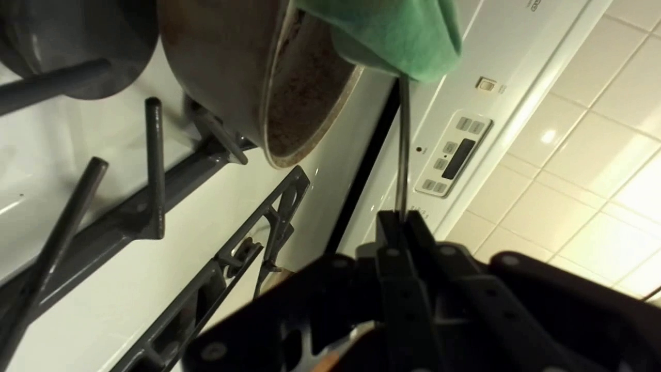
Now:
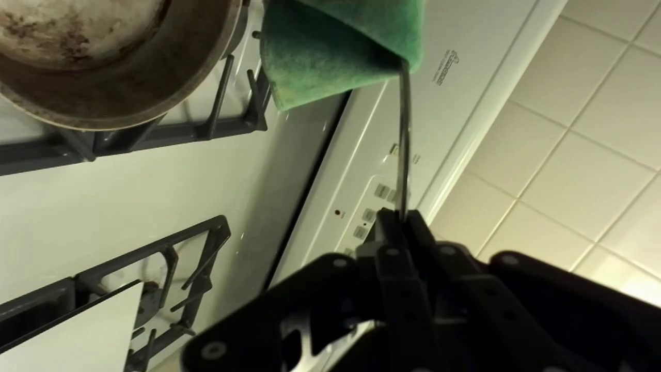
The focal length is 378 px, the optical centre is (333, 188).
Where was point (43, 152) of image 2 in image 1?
[204, 165]
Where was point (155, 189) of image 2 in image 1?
[263, 164]
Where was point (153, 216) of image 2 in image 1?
[260, 187]
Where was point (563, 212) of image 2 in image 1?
[634, 116]
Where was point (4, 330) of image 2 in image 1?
[179, 316]
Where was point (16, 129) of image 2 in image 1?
[177, 148]
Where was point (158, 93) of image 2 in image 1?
[328, 96]
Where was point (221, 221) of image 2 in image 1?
[298, 171]
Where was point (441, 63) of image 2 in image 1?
out of view
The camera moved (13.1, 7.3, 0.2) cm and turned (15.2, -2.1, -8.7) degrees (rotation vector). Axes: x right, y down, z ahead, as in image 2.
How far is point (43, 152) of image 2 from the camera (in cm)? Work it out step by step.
In image 1: (204, 165)
Lens distortion: small
With the camera's turn undone = (204, 165) rotated by (-15.2, 2.1, 8.7) degrees = (215, 247)
Disparity in x = 215 - 43 = 172 px
Pixels from centre = 215 - 333 = -118 px
Depth = (focal length · move right - pixels from centre · move ahead) / disparity = (378 · 13.1 - (-118) · 0.2) / 172 = (4951.8 - (-23.6)) / 172 = 4975.4 / 172 = 28.9 cm
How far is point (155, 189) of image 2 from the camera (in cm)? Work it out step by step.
In image 1: (263, 164)
Lens distortion: small
With the camera's turn undone = (263, 164) rotated by (-15.2, 2.1, 8.7) degrees = (273, 255)
Disparity in x = 273 - 155 = 118 px
Pixels from centre = 273 - 333 = -60 px
Depth = (focal length · move right - pixels from centre · move ahead) / disparity = (378 · 13.1 - (-60) · 0.2) / 118 = (4951.8 - (-12)) / 118 = 4963.8 / 118 = 42.1 cm
